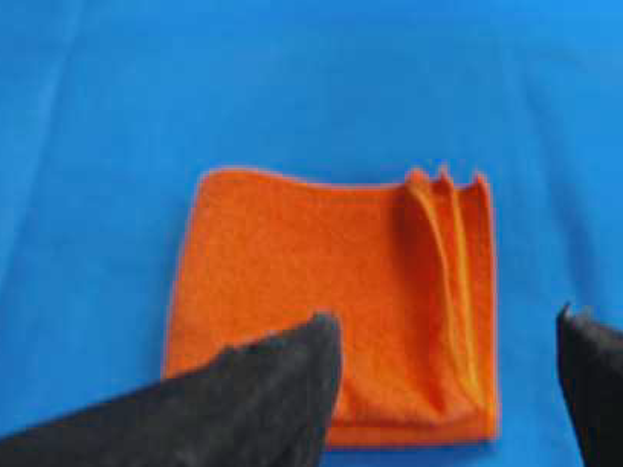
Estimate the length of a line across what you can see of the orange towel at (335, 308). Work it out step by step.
Actual span ≈ 14.9 cm
Opposite edges: (171, 308), (493, 308)
Apparent span = 493 - 171 = 322 px
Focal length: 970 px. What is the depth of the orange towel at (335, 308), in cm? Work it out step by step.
Distance from the camera = focal length × actual span / apparent span = 970 × 14.9 / 322 = 44.9 cm
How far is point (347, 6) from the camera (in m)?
0.620
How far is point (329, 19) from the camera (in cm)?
61.1
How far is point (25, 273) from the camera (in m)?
0.473
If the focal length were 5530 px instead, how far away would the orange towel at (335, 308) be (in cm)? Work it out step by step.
Distance from the camera = focal length × actual span / apparent span = 5530 × 14.9 / 322 = 255.9 cm
